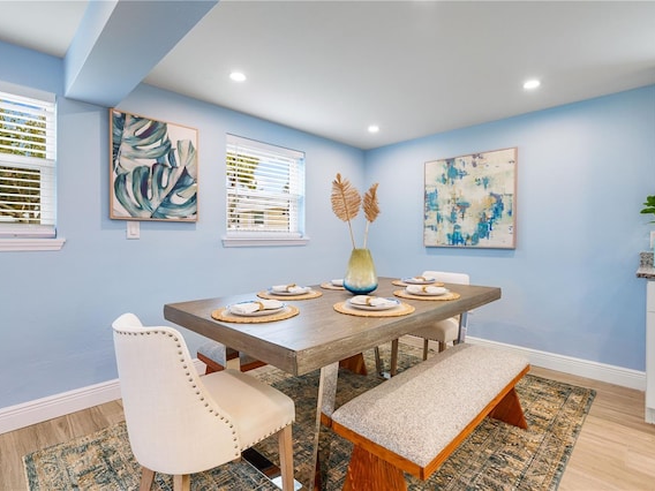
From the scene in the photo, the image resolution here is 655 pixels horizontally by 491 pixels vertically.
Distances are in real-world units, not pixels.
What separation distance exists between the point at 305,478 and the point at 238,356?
0.67m

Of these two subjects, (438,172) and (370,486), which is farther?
(438,172)

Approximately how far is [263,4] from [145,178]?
1.53 metres

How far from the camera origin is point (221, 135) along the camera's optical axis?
3.02m

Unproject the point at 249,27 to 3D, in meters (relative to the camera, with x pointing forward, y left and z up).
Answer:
(1.88, 0.43, 1.21)

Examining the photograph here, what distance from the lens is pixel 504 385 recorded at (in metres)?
1.61

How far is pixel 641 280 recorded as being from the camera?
2491 millimetres

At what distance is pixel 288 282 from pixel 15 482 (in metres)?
2.28

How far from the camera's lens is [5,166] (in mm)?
2147

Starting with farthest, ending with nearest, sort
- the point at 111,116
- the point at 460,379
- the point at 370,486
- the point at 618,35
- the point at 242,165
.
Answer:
the point at 242,165, the point at 111,116, the point at 618,35, the point at 460,379, the point at 370,486

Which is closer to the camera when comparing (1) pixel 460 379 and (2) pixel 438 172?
(1) pixel 460 379

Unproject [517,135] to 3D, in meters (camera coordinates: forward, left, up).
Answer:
(3.12, -1.81, 1.05)

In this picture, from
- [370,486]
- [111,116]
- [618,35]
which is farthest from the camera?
[111,116]

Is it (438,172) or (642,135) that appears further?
(438,172)

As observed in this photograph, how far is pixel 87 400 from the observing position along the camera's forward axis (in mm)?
2356

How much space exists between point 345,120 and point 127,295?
242 centimetres

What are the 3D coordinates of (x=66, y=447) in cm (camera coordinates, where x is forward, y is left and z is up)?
(190, 142, -110)

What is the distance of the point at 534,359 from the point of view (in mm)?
2997

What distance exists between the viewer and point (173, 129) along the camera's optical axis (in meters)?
2.71

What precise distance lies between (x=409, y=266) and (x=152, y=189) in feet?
9.07

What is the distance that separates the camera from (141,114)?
2.57m

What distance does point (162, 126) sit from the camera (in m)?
2.65

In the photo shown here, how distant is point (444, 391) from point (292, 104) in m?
2.51
